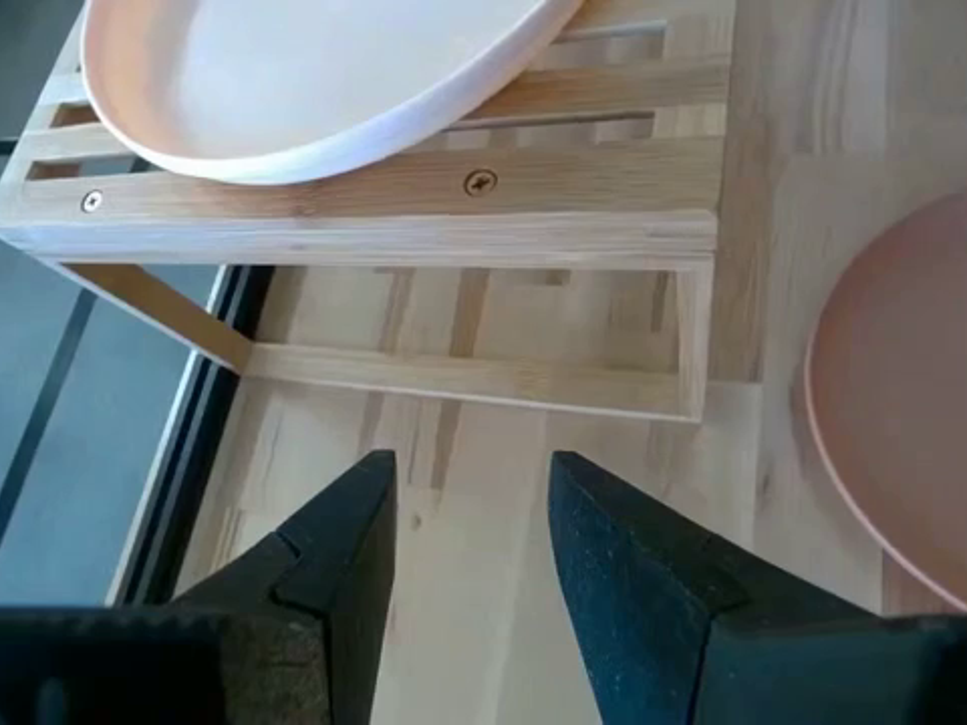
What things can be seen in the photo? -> Two round dishes, a slatted rack, a tabletop, gripper fingers
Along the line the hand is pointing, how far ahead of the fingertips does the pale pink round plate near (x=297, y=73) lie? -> 5.1 inches
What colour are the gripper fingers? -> Black
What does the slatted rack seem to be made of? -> The rack seems to be made of light-coloured wood or bamboo, held together with screws.
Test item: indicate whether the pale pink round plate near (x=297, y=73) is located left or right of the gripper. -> left
